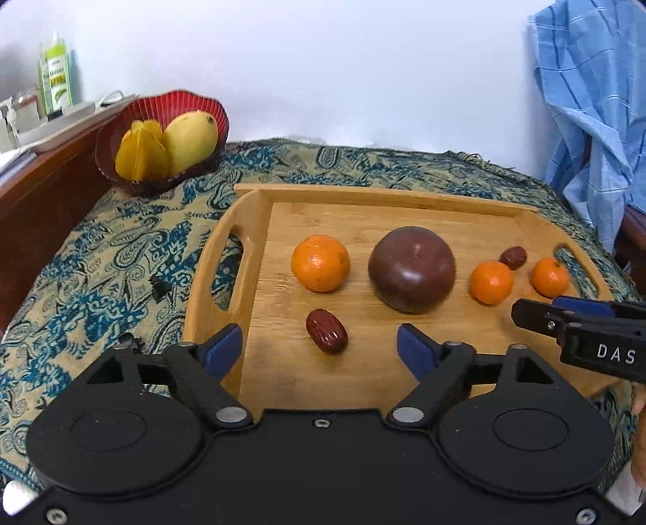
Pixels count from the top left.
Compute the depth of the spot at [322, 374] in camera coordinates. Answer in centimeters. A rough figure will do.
About 17 centimeters
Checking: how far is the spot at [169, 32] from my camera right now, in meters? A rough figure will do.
About 0.44 meters
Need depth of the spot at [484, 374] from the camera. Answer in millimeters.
About 85 millimeters
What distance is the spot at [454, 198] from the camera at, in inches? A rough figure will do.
About 12 inches
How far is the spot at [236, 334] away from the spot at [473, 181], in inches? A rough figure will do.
About 18 inches
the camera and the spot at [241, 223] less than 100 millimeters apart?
No
